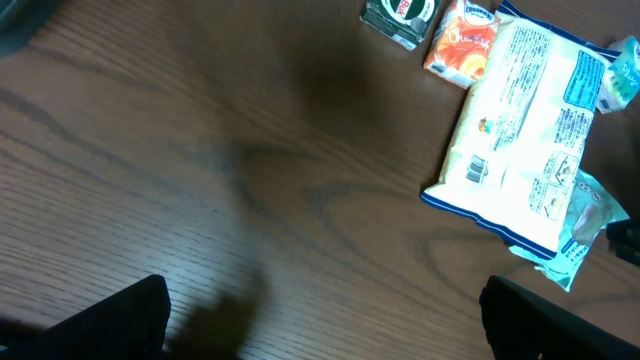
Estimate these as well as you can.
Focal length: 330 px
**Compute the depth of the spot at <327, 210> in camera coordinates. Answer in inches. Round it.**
12 in

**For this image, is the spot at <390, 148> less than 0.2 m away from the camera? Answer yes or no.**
No

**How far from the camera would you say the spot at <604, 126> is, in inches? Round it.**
15 in

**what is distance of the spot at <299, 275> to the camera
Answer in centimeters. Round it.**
29 cm

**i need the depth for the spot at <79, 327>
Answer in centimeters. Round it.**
7 cm

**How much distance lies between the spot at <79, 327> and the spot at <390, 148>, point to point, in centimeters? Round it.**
28 cm

